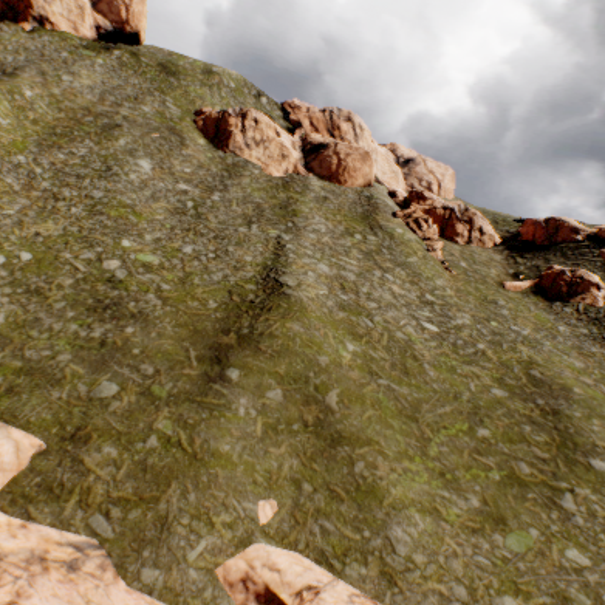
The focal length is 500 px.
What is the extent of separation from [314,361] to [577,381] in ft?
64.7

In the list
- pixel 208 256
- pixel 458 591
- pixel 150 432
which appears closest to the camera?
pixel 458 591

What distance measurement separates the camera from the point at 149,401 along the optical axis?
26202 millimetres

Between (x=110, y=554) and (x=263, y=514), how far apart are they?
6.01 meters

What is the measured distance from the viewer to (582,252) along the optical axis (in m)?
55.2

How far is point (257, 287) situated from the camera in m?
37.3

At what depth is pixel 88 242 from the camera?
3842cm

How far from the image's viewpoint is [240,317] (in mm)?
33704

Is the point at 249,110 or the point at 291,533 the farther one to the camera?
the point at 249,110

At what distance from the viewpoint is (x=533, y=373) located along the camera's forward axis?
3599 cm

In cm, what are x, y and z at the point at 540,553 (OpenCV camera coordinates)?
(1042, 1075, 2258)

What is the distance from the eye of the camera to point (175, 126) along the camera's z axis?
200 feet

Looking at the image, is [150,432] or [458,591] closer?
[458,591]

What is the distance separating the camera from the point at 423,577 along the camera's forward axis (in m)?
20.7

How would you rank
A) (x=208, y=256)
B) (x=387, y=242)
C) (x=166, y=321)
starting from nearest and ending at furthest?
(x=166, y=321), (x=208, y=256), (x=387, y=242)

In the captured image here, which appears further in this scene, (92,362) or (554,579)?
(92,362)

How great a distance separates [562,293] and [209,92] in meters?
57.6

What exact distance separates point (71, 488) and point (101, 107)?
50627mm

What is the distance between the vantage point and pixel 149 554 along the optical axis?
19.5 meters

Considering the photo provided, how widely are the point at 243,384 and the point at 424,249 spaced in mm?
30174

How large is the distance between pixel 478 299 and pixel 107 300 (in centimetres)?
3242

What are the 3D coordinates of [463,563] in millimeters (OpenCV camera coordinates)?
(6707, 10651, 21599)

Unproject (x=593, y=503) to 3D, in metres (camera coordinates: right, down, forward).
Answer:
(14.47, 9.81, 25.35)
